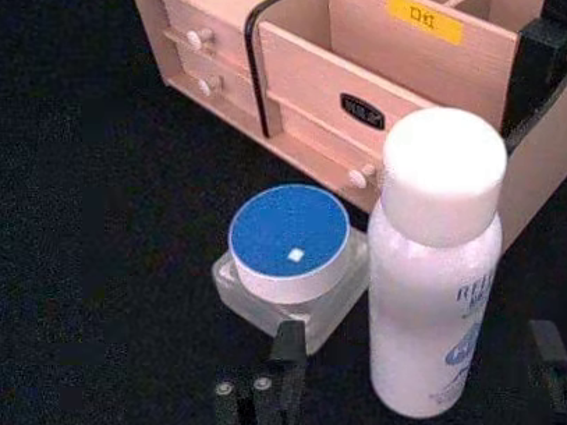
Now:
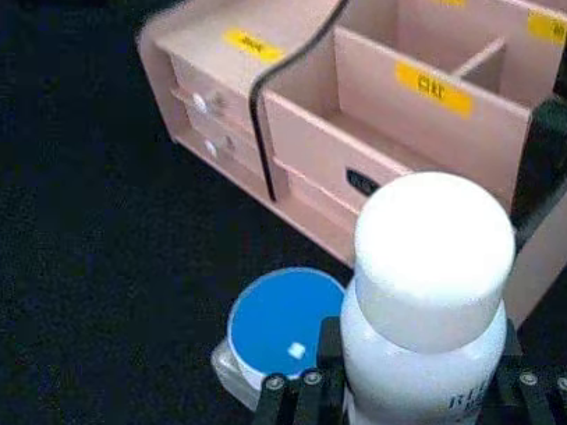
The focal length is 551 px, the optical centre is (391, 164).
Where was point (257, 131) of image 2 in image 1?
[251, 65]
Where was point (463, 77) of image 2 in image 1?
[453, 7]
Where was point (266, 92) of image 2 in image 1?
[262, 23]
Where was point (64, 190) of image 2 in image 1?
[58, 129]
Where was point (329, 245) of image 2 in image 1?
[323, 178]
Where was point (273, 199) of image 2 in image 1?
[266, 136]
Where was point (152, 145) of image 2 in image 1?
[144, 88]
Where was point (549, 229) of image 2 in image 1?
[537, 143]
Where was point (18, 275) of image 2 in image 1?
[16, 206]
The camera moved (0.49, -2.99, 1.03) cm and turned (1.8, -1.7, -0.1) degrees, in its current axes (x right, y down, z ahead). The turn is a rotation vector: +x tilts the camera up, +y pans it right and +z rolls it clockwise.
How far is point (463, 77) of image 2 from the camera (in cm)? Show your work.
Same point in image 1: (453, 7)
Lens distortion: small
Corrected for the turn = (453, 7) rotated by (-1.8, 1.7, 0.1) degrees = (469, 25)
Parallax in y = 25 - 77 = -52 px
Pixels from centre = 25 - 164 = -139 px
Depth = (focal length · move down - pixels from centre · move ahead) / parallax = (551 · (-2.99) - (-139) · 1.03) / (-52) = (-1647.49 - (-143.17)) / (-52) = -1504.32 / (-52) = 28.9 cm
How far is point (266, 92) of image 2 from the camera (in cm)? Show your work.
Same point in image 1: (262, 23)
Lens distortion: small
Corrected for the turn = (262, 23) rotated by (-1.8, 1.7, 0.1) degrees = (280, 42)
Parallax in y = 42 - 92 = -50 px
Pixels from centre = 42 - 164 = -122 px
Depth = (focal length · move down - pixels from centre · move ahead) / parallax = (551 · (-2.99) - (-122) · 1.03) / (-50) = (-1647.49 - (-125.66)) / (-50) = -1521.83 / (-50) = 30.4 cm
